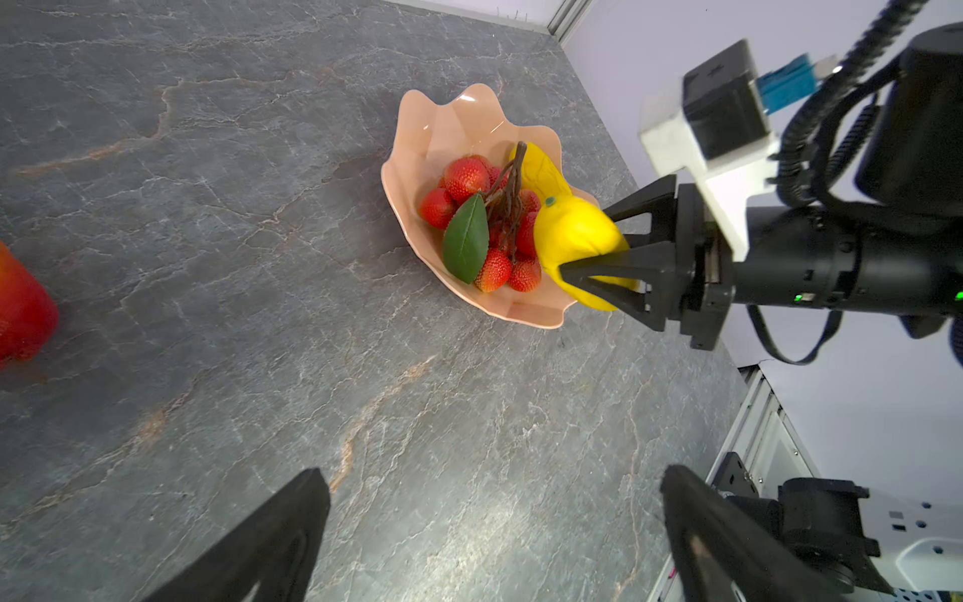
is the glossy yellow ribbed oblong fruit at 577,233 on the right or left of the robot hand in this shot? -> right
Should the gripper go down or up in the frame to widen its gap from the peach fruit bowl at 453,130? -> down
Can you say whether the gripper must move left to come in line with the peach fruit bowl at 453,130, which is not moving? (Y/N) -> Y
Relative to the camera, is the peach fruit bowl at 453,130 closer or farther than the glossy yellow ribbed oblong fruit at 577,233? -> farther
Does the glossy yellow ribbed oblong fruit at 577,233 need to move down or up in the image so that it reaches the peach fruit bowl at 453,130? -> up
